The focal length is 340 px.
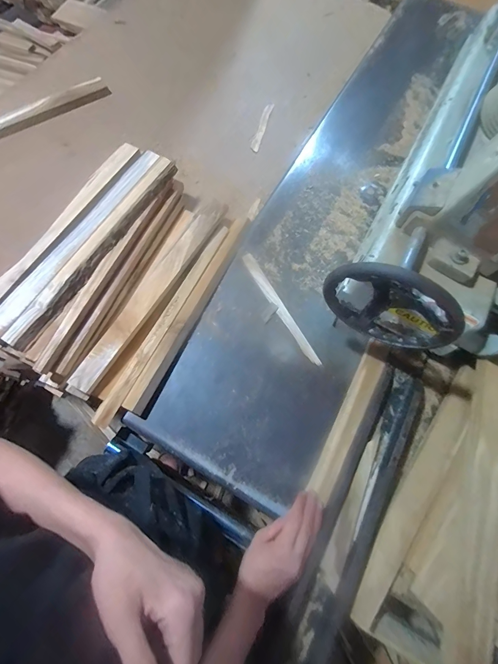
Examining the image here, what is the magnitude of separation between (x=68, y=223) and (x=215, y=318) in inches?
13.37

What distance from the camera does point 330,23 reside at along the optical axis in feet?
3.450

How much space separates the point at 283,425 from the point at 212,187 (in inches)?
23.42

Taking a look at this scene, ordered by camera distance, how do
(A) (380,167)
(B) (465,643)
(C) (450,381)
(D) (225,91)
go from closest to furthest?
1. (B) (465,643)
2. (C) (450,381)
3. (A) (380,167)
4. (D) (225,91)

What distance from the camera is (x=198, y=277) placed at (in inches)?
27.39

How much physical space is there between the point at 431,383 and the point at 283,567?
1.404 ft

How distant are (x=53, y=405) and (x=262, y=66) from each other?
1450mm

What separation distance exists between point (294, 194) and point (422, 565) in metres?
0.749

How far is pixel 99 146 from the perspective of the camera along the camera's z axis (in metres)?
0.838

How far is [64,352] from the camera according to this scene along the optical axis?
59.8cm

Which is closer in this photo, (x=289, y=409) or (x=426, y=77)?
(x=289, y=409)

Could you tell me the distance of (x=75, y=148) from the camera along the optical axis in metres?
0.830

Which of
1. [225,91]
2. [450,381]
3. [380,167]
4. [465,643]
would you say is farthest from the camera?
[225,91]

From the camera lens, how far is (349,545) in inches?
21.80

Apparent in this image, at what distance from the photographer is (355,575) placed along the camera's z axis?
1.748ft

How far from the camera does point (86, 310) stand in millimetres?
617

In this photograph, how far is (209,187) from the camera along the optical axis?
32.62 inches

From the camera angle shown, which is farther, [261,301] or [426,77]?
[426,77]

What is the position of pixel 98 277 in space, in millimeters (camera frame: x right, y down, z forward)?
(-286, -106, 628)

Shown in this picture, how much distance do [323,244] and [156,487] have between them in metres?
0.587

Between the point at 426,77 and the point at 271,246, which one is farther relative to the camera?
the point at 426,77

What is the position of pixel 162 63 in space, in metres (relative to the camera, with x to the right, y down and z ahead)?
(-0.256, -0.798, 0.937)

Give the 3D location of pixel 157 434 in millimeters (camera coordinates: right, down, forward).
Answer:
(-166, 184, 623)
